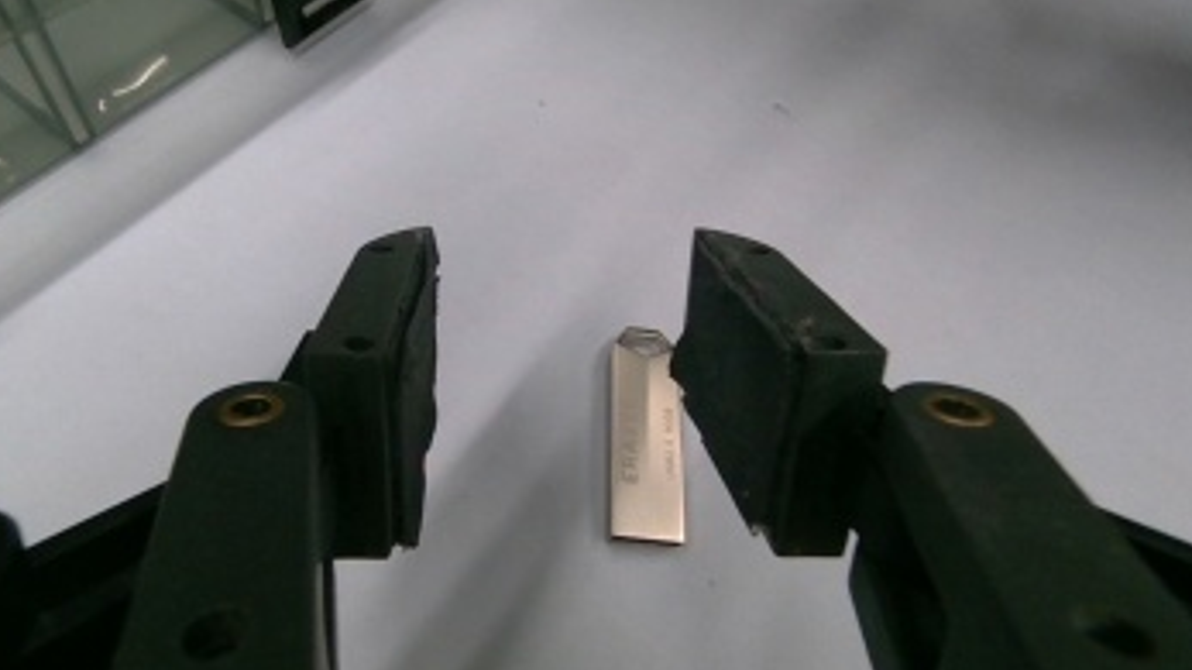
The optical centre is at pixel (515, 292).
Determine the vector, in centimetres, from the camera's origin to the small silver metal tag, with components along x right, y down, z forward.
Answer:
(2.2, 3.4, 12.3)
